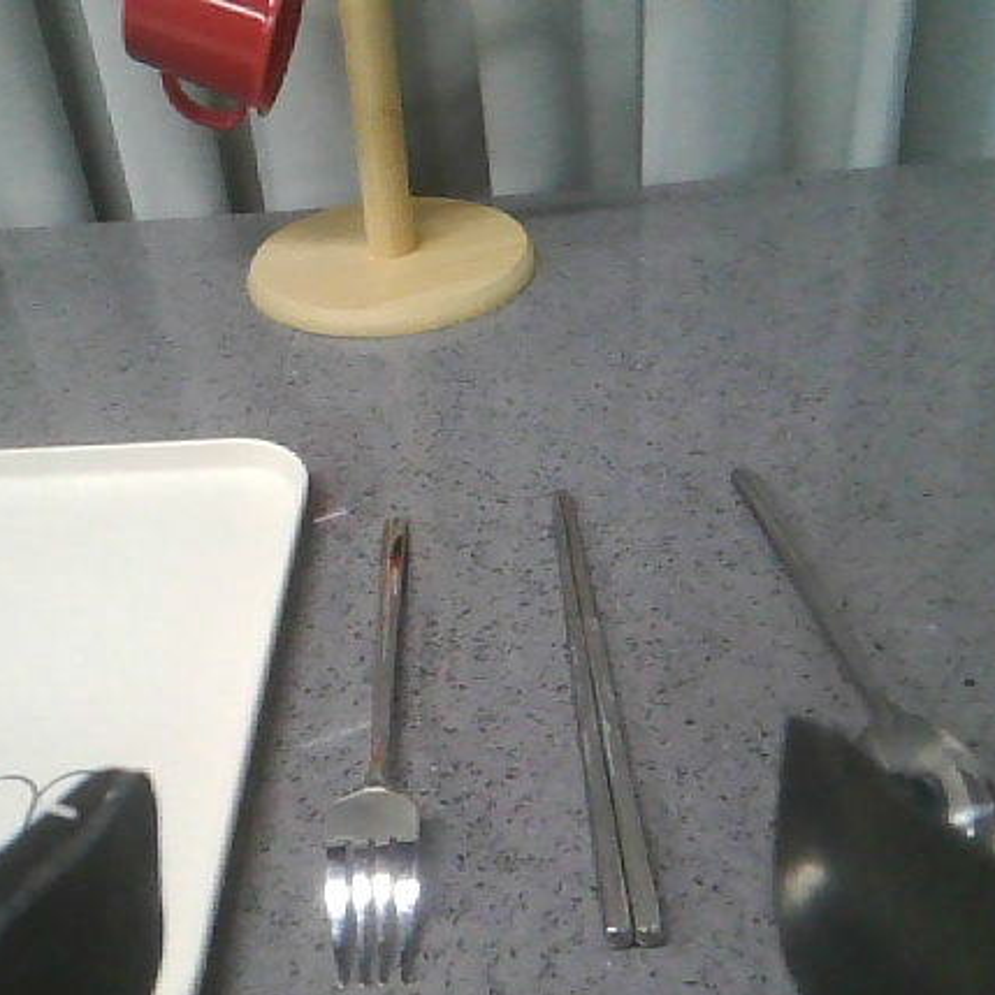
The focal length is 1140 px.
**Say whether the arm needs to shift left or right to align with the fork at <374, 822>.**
left

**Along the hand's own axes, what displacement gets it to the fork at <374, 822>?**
left 0.024 m, then down 0.105 m, then forward 0.155 m

